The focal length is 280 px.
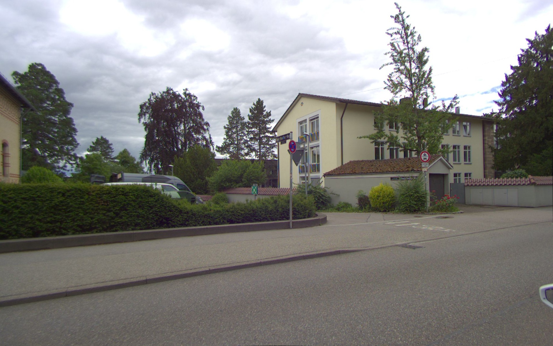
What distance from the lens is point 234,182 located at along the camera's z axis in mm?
27801

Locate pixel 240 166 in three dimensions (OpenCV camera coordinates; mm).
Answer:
(-3946, -820, 29180)

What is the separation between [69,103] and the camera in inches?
1996

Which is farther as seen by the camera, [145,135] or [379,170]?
[145,135]

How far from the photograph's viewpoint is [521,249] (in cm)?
653

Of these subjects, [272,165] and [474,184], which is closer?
[474,184]

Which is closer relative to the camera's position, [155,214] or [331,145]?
[155,214]

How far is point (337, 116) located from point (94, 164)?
176ft

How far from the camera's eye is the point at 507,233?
8.80 m

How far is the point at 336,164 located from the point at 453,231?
15.9 metres

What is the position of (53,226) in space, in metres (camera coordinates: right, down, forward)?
(-5.32, 1.16, 6.70)

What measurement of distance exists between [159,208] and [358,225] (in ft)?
21.1

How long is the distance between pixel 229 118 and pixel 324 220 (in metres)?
50.2

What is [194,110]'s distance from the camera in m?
55.5

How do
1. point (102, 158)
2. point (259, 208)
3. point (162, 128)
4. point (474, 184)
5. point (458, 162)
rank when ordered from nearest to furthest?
point (259, 208) < point (474, 184) < point (458, 162) < point (162, 128) < point (102, 158)

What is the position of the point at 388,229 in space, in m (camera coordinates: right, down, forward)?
(3.58, 1.71, 9.22)

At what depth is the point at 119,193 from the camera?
24.9 feet

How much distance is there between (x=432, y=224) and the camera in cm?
1070

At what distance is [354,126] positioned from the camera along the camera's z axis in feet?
84.6

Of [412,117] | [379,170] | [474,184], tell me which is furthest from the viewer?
[412,117]

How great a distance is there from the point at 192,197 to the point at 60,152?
166 ft

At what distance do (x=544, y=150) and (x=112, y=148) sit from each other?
81959mm

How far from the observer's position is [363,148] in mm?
26213
